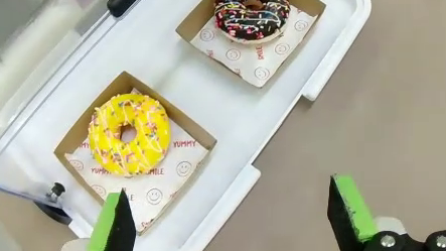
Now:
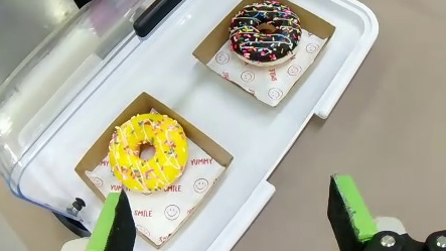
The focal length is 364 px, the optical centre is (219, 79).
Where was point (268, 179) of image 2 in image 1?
[253, 163]
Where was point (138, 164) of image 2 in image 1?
[118, 148]
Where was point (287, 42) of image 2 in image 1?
[275, 20]
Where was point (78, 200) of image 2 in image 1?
[57, 185]
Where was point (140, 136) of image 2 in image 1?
[120, 118]
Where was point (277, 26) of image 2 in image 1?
[264, 3]
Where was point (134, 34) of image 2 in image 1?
[110, 13]
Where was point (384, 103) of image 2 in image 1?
[375, 85]
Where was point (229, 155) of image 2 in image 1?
[212, 138]
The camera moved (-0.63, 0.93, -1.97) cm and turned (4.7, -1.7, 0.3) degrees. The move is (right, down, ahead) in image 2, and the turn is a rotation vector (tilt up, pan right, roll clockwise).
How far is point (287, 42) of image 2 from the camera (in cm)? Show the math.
Same point in image 1: (275, 20)
Lens distortion: small
Corrected for the turn = (275, 20) rotated by (-4.7, 1.7, -0.3) degrees = (285, 50)
Parallax in y = 50 − 42 = 8 px, too small to triangulate
Depth by eye ≈ 44.1 cm
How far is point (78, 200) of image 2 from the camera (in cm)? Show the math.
Same point in image 1: (57, 185)
Lens distortion: too large to triangulate
Depth by eye ≈ 37.1 cm
